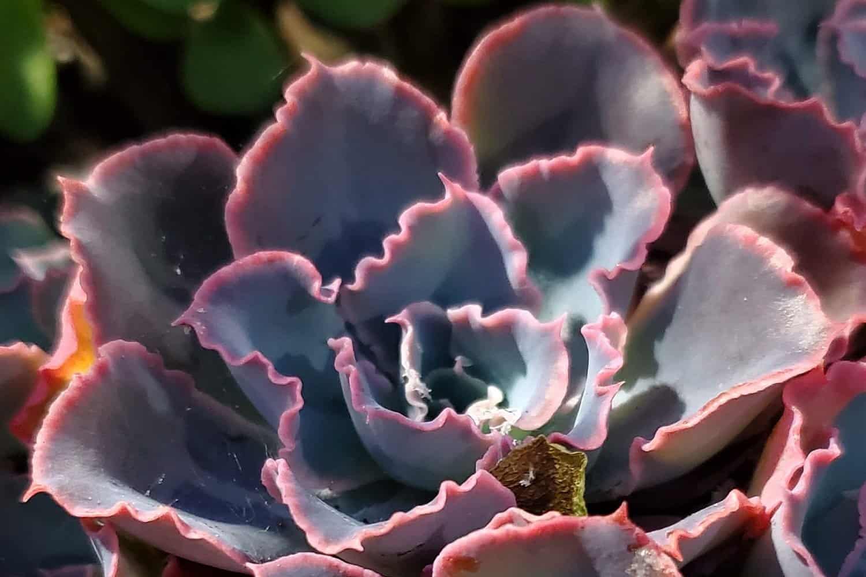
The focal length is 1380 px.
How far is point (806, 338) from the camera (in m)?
0.237
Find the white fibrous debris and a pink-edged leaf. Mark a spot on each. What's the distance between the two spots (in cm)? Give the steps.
White fibrous debris: pixel (415, 393), depth ≈ 25.2 cm
Pink-edged leaf: pixel (162, 463), depth ≈ 24.9 cm
Gap across the image ≈ 4.7 cm
Depth gap = 25.2 - 24.9 = 0.3 cm
Distance = √(gap across the image² + depth gap²) = √(4.7² + 0.3²) = 4.7 cm
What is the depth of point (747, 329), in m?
0.247
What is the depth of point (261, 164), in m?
0.256
